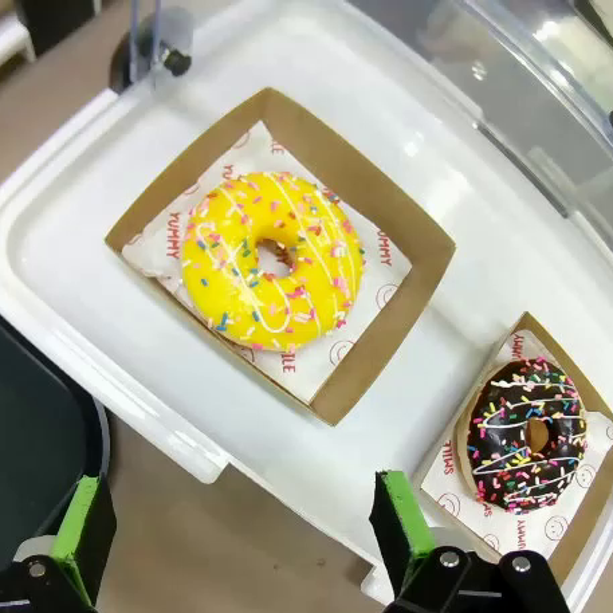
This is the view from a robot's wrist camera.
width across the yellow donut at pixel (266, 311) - 3 inches
